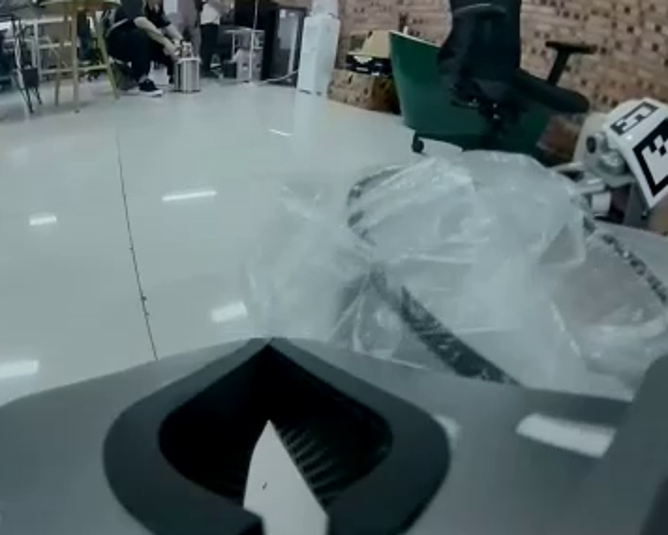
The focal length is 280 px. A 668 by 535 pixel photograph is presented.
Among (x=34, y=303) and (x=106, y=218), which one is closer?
(x=34, y=303)

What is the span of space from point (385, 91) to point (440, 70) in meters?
1.37

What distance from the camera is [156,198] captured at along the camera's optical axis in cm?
58.3

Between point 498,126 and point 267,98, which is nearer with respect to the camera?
point 498,126

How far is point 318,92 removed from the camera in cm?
268.3

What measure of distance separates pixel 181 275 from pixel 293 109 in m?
1.74

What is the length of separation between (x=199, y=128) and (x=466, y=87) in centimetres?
117.6

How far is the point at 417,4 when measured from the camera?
1843 millimetres

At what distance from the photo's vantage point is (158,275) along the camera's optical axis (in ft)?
1.36

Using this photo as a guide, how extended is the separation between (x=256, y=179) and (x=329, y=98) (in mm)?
2256

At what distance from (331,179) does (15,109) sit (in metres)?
2.46

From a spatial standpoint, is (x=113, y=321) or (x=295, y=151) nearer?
(x=113, y=321)

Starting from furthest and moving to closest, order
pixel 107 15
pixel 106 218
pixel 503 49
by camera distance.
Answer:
pixel 107 15, pixel 503 49, pixel 106 218

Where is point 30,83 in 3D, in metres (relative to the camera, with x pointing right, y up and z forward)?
(-3.870, 2.240, 1.832)

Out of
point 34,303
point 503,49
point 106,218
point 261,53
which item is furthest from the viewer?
point 261,53

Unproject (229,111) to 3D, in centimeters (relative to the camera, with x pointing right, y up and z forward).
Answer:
(-60.5, 93.1, 144.6)

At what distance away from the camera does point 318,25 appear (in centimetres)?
220.9

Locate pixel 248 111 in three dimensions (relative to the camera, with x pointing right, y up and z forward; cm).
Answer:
(-50.5, 95.8, 151.4)

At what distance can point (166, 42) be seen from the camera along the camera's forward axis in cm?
158.7

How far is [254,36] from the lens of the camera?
2967 mm

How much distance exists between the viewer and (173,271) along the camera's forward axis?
0.43 metres

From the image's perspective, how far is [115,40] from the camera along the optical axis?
1.39m

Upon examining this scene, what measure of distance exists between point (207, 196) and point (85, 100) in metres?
2.02
